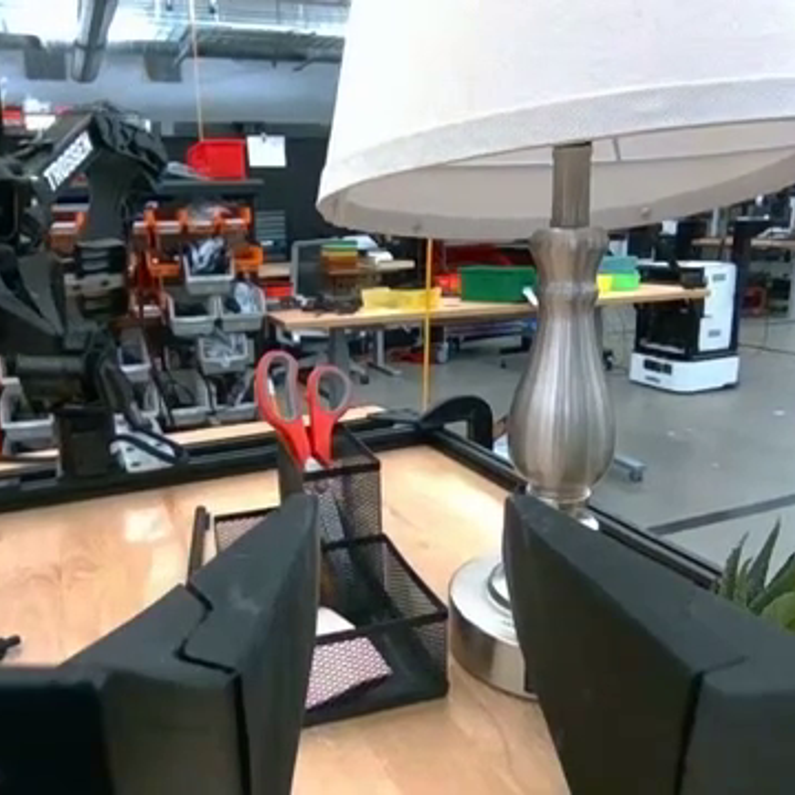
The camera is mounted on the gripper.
To be in line with the organizer at (343, 579), the fingertips should slide 1.0 cm to the left.
Counting only the direction the gripper points, the organizer at (343, 579) is ahead of the jaw tips by 30.5 cm.
Aligning the fingers with the organizer at (343, 579), as seen in the wrist camera, takes a vertical move of 22.2 cm down.
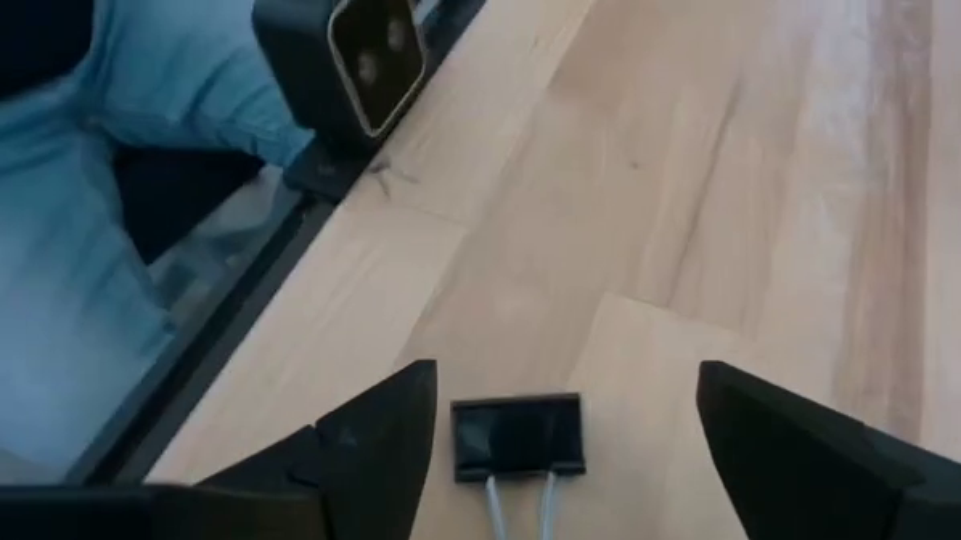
To be in line with the small black binder clip at (515, 441), the fingertips should slide 1.1 cm to the left.
Counting only the direction the gripper points, the small black binder clip at (515, 441) is ahead of the jaw tips by 1.9 cm.
Aligning the fingers with the small black binder clip at (515, 441), as seen in the wrist camera, takes a vertical move of 3.0 cm down.
